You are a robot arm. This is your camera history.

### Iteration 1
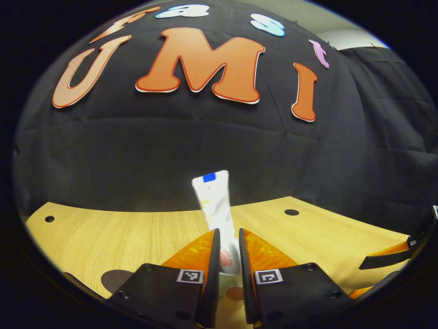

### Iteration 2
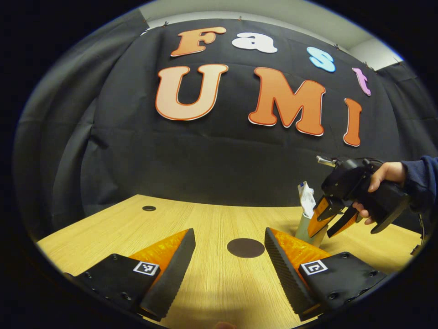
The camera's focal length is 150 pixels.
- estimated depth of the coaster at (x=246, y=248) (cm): 33.0
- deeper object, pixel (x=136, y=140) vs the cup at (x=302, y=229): pixel (x=136, y=140)
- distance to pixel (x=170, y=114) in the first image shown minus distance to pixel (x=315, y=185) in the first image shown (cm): -33.7
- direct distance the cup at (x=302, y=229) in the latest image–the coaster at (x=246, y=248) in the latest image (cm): 16.8
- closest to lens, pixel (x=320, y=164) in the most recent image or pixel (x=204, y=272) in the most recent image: pixel (x=204, y=272) in the most recent image
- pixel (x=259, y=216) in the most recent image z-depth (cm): 55.7
